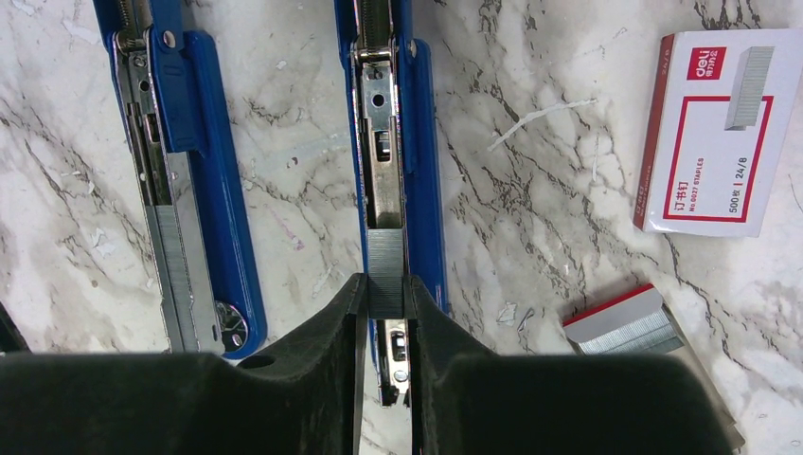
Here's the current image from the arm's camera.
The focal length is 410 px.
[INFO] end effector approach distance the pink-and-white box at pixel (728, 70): 43mm.
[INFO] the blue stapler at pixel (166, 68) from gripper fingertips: 116mm.
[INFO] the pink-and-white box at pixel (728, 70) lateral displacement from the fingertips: 111mm to the right.
